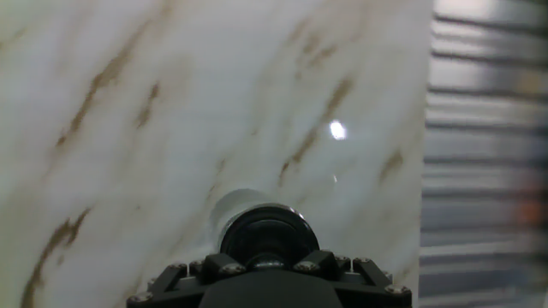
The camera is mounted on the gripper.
1. Could you check which is nearer to the camera, point (407, 27) or point (45, 132)? Format: JSON
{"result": "point (45, 132)"}
2. Say the depth of point (449, 180). (in centimeters) Format: JSON
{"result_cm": 43.1}
3. Distance of point (449, 207) from the lens (centimeters)? Format: JSON
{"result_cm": 43.4}
